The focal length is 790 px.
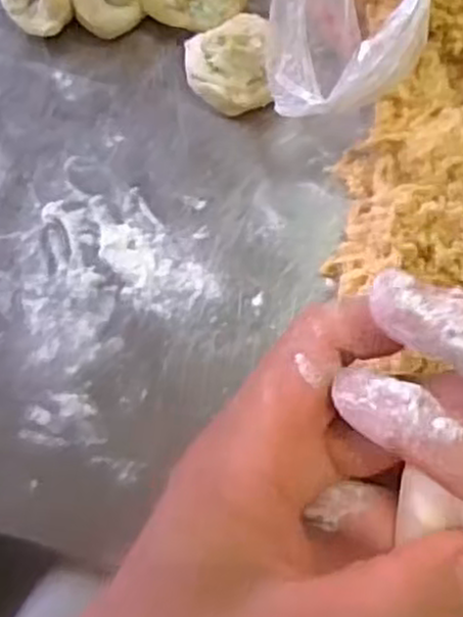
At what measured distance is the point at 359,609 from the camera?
0.199 m

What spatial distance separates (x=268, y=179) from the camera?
15.68 inches

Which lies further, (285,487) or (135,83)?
(135,83)

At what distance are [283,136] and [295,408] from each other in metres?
0.223

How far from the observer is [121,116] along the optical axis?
412 millimetres

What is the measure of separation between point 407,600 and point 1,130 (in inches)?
12.33

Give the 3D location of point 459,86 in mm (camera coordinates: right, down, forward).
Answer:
(114, -111, 380)

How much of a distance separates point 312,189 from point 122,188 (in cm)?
9.6

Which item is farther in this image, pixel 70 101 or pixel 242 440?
pixel 70 101

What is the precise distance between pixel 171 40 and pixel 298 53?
9.9 centimetres

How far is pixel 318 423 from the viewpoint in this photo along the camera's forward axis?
21.7cm

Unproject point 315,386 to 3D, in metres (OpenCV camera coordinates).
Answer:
(0.023, 0.021, 0.213)

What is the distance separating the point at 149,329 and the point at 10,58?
16.3cm

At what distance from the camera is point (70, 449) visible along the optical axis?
37.9cm

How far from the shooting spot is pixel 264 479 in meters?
0.207

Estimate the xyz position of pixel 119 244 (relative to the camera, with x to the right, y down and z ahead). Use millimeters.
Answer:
(-55, -32, 395)

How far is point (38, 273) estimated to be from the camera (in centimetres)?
39.6

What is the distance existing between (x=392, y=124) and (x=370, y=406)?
20.0 cm

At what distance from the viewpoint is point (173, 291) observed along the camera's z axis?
388 millimetres

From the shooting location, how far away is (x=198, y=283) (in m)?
0.389
